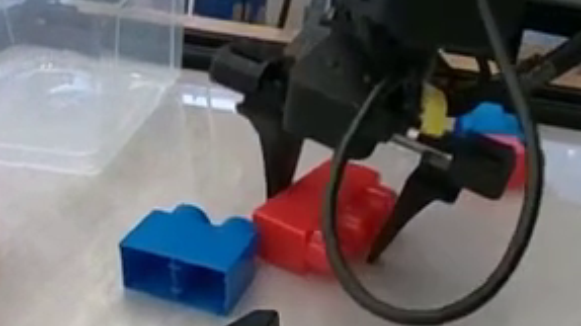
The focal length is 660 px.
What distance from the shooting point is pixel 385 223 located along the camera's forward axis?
1.279 ft

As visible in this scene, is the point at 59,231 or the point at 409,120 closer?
the point at 409,120

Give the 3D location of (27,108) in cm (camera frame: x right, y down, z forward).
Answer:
(-17.2, -3.4, 45.3)

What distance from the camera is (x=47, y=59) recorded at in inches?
17.04

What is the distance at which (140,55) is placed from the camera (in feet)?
1.705

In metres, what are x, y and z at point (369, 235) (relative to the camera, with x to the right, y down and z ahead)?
(0.048, 0.045, 0.395)

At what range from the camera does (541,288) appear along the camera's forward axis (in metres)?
0.386

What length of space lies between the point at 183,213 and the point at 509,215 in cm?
23.2

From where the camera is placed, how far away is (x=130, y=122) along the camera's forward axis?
0.520 m

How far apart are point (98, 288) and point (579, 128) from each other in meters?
0.459

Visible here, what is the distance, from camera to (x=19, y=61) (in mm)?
434

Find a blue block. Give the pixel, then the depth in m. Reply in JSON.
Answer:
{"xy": [185, 256], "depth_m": 0.346}

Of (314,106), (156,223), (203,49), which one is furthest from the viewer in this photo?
(203,49)

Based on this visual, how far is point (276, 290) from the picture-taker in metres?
0.372

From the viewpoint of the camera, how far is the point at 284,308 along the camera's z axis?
35.9 cm

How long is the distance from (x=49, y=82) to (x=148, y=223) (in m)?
0.135

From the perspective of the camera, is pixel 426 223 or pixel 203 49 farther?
pixel 203 49

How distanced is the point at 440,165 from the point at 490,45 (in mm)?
88
